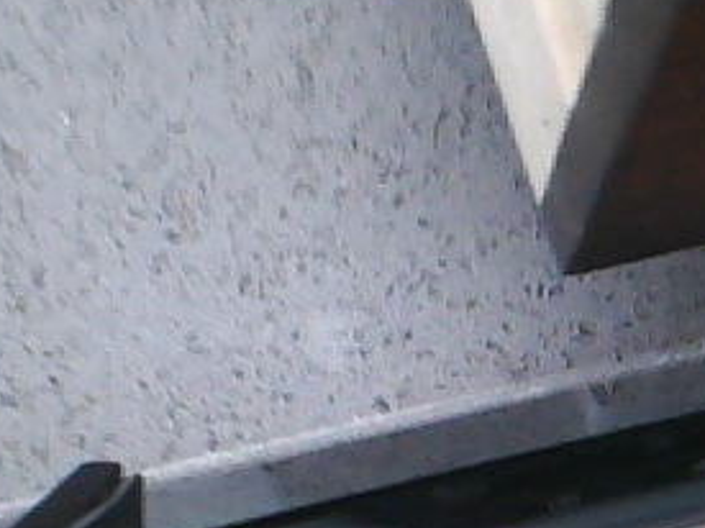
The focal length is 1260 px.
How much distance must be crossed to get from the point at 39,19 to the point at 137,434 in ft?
0.339

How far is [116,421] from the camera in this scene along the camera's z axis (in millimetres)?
254

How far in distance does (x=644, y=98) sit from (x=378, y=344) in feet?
0.514

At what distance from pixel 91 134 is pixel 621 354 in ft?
0.408

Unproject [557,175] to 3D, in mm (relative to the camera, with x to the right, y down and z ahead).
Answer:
(22, -10, 136)

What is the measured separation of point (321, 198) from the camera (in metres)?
0.274

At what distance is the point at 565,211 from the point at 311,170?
0.144 metres

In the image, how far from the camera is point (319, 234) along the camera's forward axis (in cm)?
27.1

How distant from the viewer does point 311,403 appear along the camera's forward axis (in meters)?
0.254

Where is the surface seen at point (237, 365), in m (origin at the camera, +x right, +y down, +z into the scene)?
(-0.023, 0.020, 0.258)

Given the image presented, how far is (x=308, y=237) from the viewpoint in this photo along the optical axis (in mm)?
270

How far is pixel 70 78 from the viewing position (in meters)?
0.288

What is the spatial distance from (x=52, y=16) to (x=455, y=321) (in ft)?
0.388

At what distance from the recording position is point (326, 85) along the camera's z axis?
0.940 feet

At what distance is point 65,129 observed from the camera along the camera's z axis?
282mm

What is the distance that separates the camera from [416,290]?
0.264 metres

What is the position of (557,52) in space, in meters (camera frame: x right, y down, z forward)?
(0.021, -0.022, 0.127)

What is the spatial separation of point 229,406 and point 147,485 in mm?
21
